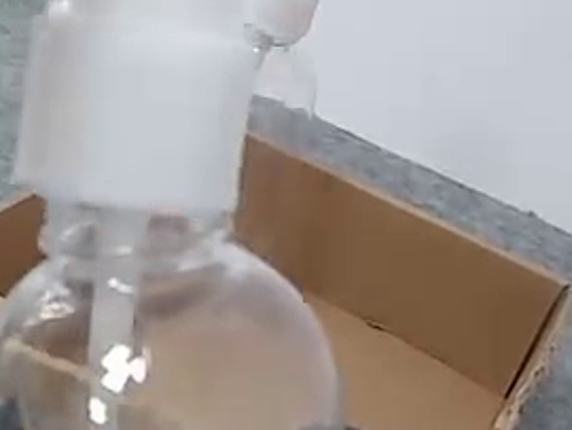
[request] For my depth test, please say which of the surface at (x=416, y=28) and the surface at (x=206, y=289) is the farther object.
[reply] surface at (x=416, y=28)
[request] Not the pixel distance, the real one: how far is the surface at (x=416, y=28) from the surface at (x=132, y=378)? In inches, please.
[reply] 16.1
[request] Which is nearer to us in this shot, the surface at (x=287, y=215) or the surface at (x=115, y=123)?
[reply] surface at (x=115, y=123)
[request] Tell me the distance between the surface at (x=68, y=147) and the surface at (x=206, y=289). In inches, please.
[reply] 0.8
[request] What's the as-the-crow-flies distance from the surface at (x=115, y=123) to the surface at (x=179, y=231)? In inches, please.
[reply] 0.5
